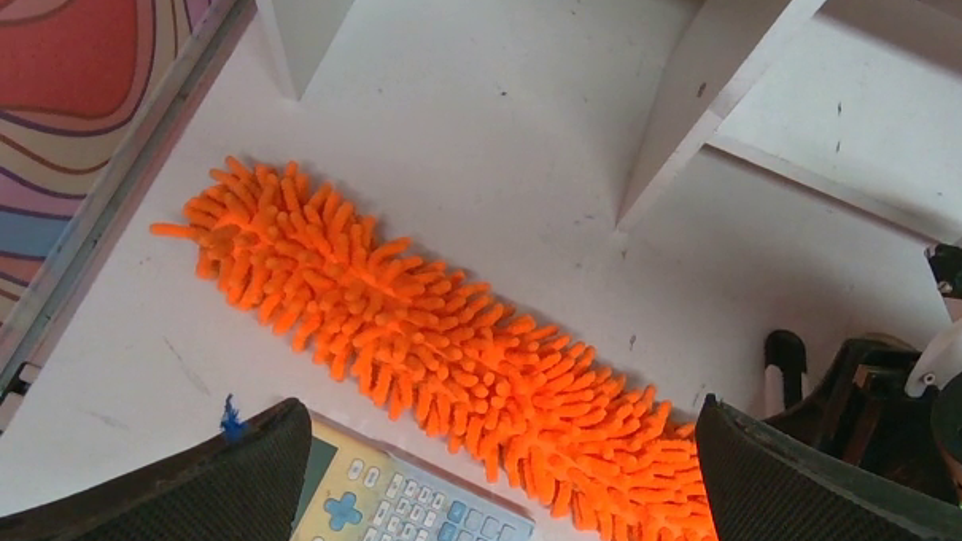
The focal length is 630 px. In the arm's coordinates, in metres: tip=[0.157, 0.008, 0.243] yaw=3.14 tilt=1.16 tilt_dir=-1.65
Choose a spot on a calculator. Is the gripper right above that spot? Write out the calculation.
Calculator: pixel (404, 538)
Spot straight below the gripper: (438, 475)
Error right in the image ≈ -0.018 m
Error up in the image ≈ -0.035 m
Image right, in the arm's axes = (cos(yaw), sin(yaw)) = (cos(3.14), sin(3.14)) = (-1.000, 0.002)
Image up, in the arm's axes = (-sin(yaw), cos(yaw)) = (-0.002, -1.000)
Move = error right · image right + error up · image up = -0.018 · (-1.000, 0.002) + (-0.035) · (-0.002, -1.000) = (0.018, 0.035) m
Target = tip + move = (0.157, 0.008) + (0.018, 0.035) = (0.175, 0.043) m
Length of the move = √(0.018² + 0.035²) = 0.039 m
Lined up (within 0.02 m)? 0.039 ≥ 0.02, so no
